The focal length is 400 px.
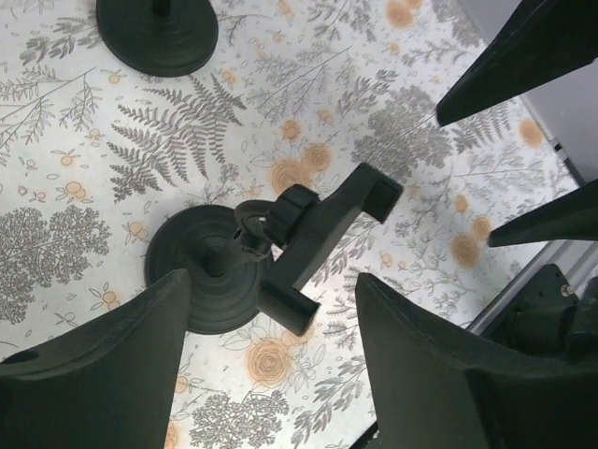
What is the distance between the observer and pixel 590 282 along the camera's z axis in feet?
1.259

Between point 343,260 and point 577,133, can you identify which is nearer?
point 343,260

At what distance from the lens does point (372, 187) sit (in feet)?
0.587

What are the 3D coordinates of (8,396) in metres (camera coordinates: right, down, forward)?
(-0.036, 0.021, 0.047)

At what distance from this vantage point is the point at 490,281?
47.0 cm

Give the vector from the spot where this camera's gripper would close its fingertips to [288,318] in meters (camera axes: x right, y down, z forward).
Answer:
(0.005, 0.015, 0.000)

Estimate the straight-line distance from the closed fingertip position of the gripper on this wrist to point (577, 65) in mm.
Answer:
168

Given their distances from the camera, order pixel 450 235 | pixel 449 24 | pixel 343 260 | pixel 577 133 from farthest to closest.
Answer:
pixel 577 133, pixel 449 24, pixel 450 235, pixel 343 260

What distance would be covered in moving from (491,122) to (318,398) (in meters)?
0.407

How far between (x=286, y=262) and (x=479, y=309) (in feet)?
1.234

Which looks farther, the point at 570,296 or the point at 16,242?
the point at 570,296

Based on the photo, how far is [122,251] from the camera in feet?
1.071

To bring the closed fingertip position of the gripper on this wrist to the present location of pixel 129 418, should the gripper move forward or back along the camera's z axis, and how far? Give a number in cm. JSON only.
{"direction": "back", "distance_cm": 6.3}

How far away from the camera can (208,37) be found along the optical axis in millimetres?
389

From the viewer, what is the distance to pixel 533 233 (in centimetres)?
16.0

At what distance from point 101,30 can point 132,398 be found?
0.371m

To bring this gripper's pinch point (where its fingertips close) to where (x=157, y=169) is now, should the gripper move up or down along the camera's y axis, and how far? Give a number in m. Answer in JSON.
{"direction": "up", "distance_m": 0.069}

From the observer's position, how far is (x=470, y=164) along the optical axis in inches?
19.68

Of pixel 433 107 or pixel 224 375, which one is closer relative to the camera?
pixel 224 375

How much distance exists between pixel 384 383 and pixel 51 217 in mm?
303

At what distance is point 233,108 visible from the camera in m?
0.394

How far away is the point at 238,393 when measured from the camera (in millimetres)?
337

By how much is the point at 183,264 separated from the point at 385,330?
9.92 inches

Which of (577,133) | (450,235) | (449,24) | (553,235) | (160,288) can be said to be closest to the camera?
(160,288)

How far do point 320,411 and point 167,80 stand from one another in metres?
0.336

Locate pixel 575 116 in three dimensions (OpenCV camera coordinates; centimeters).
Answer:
(39.3, -15.4, 58.7)

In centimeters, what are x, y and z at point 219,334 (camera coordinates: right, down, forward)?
(-6.9, 9.4, 34.1)
